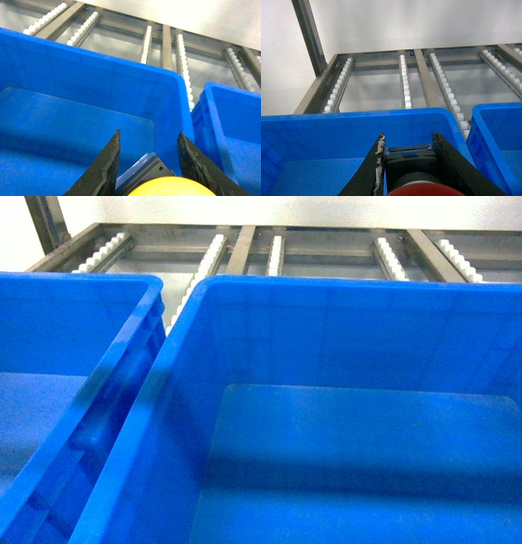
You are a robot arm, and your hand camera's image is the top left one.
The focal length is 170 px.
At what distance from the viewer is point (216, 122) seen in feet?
0.929

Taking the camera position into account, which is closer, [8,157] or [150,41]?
[8,157]

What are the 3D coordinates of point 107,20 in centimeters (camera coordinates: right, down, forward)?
(-12.6, -42.2, 91.6)

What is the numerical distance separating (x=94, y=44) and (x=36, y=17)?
1.135 feet

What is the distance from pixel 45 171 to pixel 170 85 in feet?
1.020

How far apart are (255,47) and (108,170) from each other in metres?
1.138

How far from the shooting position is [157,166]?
0.086 metres

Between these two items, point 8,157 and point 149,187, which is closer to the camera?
point 149,187

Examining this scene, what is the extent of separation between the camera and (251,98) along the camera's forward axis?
0.363 metres

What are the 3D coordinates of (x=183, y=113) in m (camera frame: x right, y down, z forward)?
(0.090, 0.027, 0.283)

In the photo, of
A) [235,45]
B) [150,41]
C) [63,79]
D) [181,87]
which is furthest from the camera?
[235,45]

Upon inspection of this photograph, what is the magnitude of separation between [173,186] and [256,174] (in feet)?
1.625

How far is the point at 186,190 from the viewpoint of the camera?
0.068m

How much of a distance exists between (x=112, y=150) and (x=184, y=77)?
2.107 feet

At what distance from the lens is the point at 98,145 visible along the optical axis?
383 millimetres

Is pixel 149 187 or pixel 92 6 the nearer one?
pixel 149 187

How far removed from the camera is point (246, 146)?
1.520ft

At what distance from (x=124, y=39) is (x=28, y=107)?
701 mm

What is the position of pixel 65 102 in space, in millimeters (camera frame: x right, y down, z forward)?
(-170, 13, 437)

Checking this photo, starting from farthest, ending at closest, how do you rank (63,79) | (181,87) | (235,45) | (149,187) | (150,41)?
(235,45)
(150,41)
(63,79)
(181,87)
(149,187)

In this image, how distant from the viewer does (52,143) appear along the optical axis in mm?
367

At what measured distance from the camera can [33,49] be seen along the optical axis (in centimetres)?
34.2

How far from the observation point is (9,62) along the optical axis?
374 millimetres
